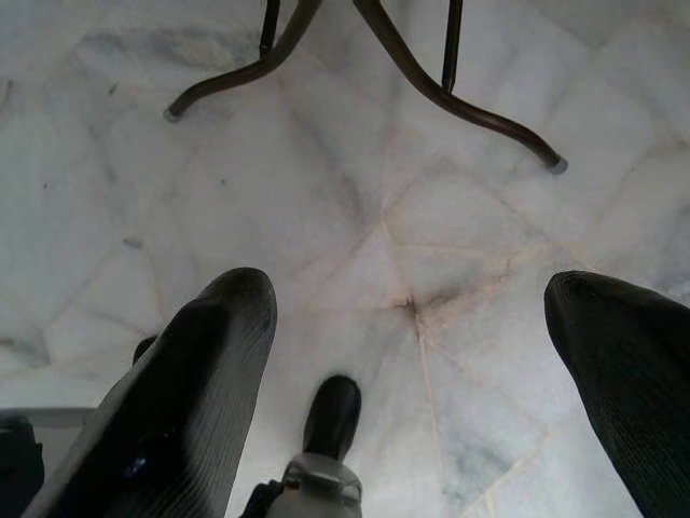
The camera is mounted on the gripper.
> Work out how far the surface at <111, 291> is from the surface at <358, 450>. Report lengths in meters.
0.460 meters
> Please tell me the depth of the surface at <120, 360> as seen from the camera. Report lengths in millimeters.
678 millimeters
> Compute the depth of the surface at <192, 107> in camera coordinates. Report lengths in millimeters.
746 millimeters
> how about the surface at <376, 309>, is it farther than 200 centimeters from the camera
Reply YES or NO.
NO
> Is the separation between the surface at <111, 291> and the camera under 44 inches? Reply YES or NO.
YES
